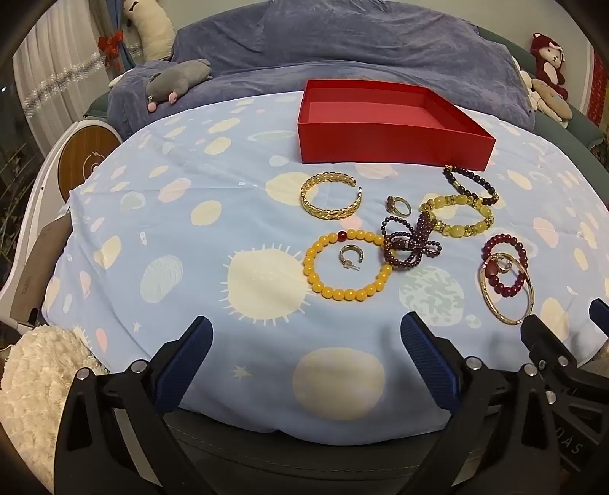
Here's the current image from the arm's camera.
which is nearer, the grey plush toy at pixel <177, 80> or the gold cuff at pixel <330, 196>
The gold cuff.
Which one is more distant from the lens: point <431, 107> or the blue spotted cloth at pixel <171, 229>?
Point <431, 107>.
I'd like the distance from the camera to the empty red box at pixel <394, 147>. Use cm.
22.4 cm.
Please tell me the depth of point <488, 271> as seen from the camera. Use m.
0.145 m.
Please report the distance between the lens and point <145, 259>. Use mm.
186 mm.
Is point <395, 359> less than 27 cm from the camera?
Yes.
